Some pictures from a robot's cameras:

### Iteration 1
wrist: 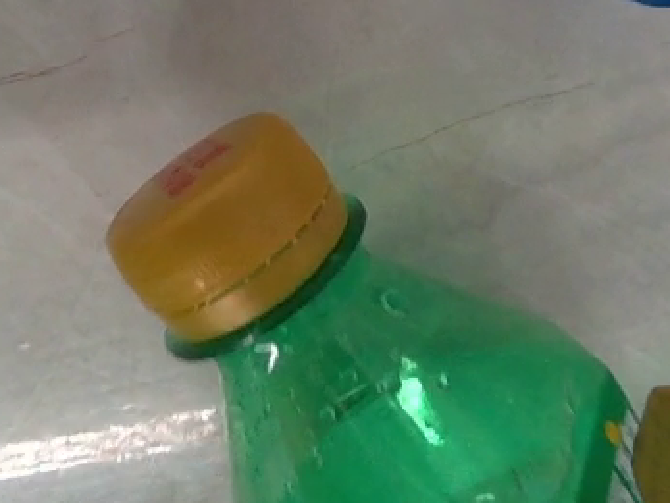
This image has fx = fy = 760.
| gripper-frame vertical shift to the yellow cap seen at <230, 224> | 25 mm up |
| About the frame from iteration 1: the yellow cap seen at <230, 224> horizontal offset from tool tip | 6 mm to the left |

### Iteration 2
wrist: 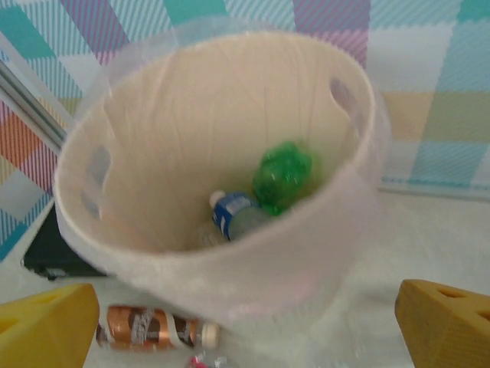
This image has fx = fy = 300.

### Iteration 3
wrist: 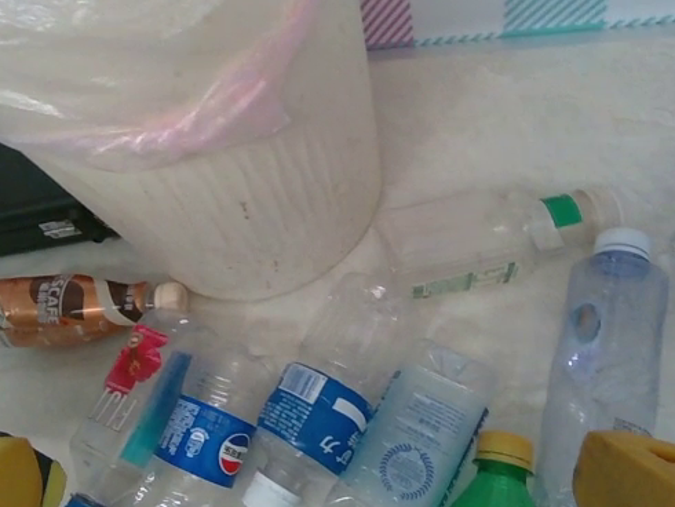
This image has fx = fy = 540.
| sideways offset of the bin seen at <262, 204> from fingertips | 24 mm to the left |

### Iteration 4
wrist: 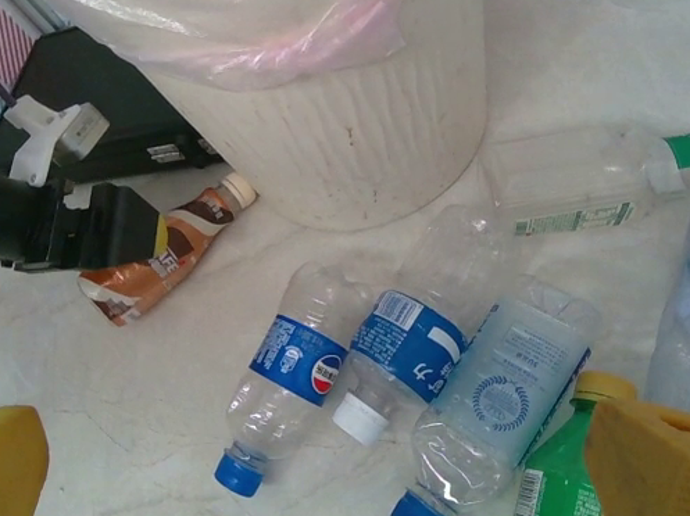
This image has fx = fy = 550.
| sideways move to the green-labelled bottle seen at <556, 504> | 118 mm to the right |
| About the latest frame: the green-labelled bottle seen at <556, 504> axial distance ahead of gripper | 107 mm |
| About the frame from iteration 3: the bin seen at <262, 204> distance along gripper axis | 243 mm |
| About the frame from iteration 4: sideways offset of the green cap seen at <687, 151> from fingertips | 236 mm to the right |
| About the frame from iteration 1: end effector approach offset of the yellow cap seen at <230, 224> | 8 mm |
